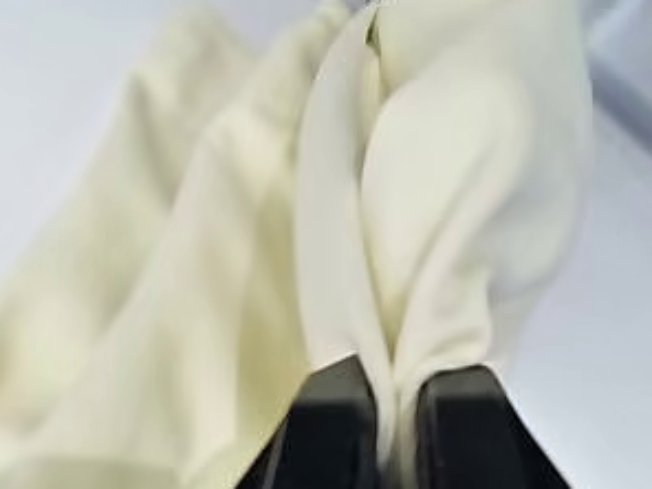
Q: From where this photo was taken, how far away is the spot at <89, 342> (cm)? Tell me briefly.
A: Its depth is about 16.8 cm.
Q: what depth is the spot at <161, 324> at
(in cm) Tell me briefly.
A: The spot at <161, 324> sits about 17.4 cm away.
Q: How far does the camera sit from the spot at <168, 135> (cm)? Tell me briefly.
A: Estimated at 22.8 cm.
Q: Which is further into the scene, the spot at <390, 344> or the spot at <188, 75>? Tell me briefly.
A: the spot at <188, 75>
